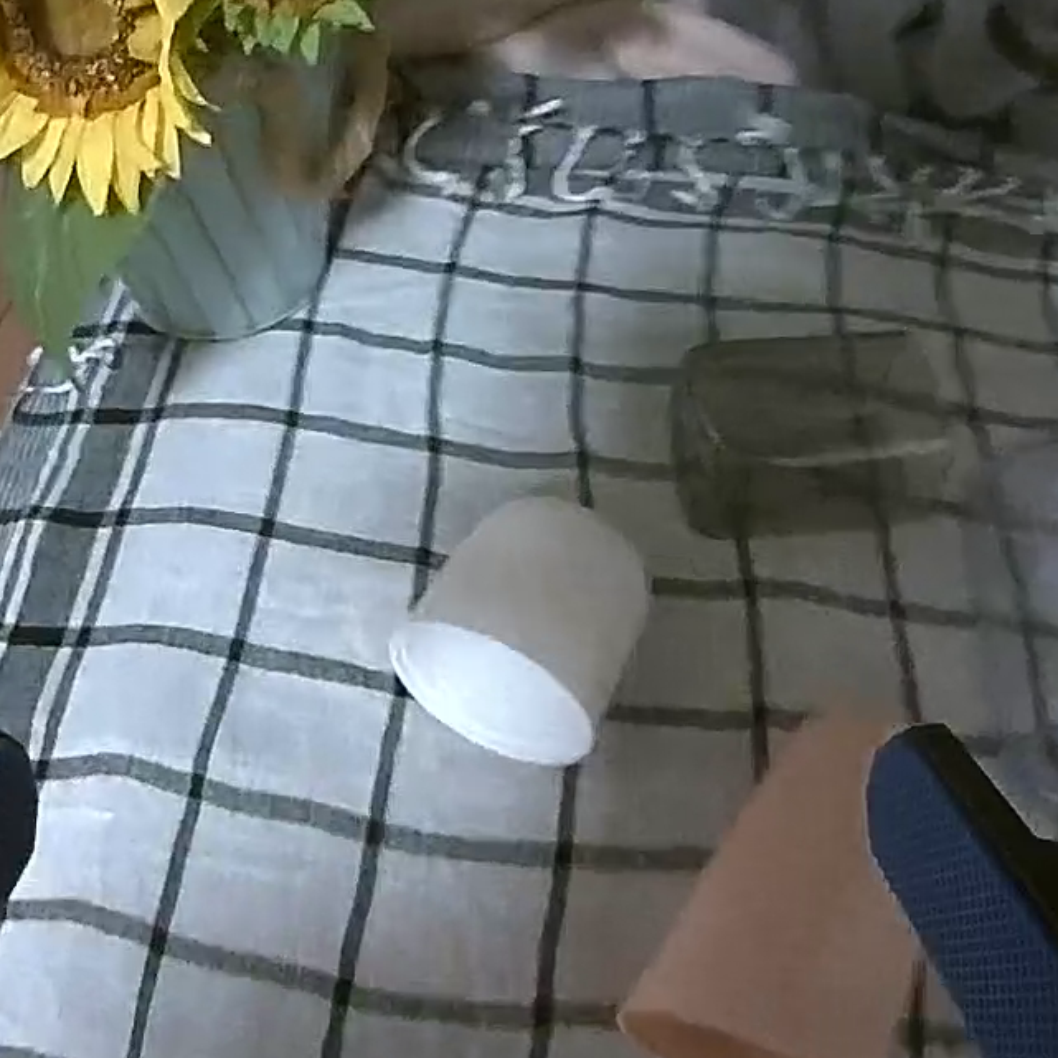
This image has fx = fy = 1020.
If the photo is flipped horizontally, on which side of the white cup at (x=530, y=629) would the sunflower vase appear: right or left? right
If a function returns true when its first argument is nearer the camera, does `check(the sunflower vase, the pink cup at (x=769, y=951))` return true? no
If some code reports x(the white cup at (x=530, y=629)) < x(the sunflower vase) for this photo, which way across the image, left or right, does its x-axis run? left
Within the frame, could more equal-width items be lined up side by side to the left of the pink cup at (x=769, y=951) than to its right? yes
